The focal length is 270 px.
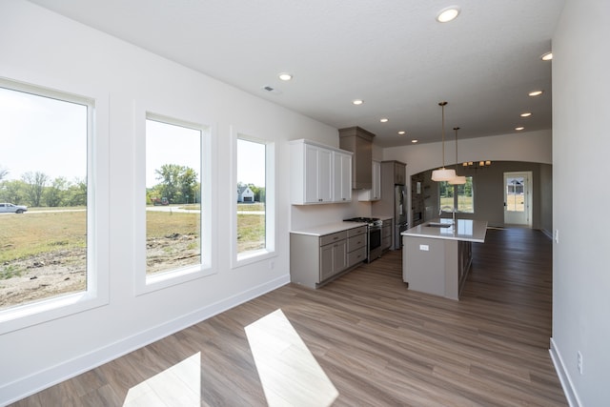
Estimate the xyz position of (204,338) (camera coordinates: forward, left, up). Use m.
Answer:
(2.66, 1.00, -1.35)

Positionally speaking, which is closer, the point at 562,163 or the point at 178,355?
the point at 562,163

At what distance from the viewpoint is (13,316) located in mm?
1898

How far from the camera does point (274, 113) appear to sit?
402cm

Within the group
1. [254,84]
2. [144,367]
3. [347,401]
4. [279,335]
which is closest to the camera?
[347,401]

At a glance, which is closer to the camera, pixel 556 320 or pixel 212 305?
pixel 556 320

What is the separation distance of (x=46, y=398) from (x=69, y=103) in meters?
2.24

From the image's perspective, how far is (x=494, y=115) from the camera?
456 centimetres

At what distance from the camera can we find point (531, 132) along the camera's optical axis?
5727 mm

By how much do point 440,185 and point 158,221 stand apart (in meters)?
11.4

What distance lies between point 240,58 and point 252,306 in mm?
2894

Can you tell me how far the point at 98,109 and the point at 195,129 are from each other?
997 millimetres

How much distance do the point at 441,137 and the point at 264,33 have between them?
5.35 m

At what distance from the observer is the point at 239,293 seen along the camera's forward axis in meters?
3.50

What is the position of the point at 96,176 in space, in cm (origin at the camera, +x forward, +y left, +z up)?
(225, 176, 23)

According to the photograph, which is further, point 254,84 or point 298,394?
point 254,84

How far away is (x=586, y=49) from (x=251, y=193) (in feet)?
11.2

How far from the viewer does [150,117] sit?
272 centimetres

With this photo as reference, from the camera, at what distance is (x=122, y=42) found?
7.87 ft

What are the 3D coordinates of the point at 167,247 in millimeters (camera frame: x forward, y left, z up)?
(2912, 1509, -480)

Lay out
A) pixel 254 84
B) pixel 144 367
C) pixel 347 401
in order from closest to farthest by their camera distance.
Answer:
pixel 347 401, pixel 144 367, pixel 254 84

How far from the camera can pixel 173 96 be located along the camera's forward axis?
9.16ft

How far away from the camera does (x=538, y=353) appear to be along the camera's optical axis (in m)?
2.35
